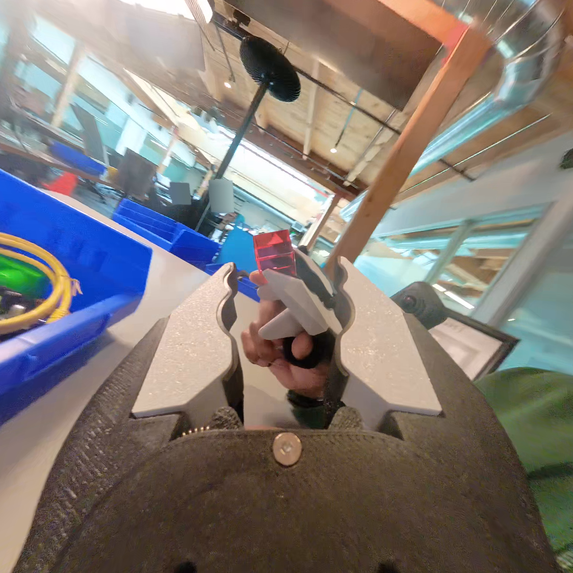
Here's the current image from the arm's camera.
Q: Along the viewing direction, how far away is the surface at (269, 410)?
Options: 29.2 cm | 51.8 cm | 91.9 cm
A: 29.2 cm
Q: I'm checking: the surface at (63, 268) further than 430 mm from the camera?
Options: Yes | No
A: No
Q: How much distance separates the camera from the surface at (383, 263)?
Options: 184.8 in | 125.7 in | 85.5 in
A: 184.8 in
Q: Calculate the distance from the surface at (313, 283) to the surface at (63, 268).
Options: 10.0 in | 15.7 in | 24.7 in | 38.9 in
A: 10.0 in
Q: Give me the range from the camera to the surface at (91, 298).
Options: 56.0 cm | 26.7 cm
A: 26.7 cm
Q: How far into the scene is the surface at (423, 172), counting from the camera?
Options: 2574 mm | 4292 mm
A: 4292 mm
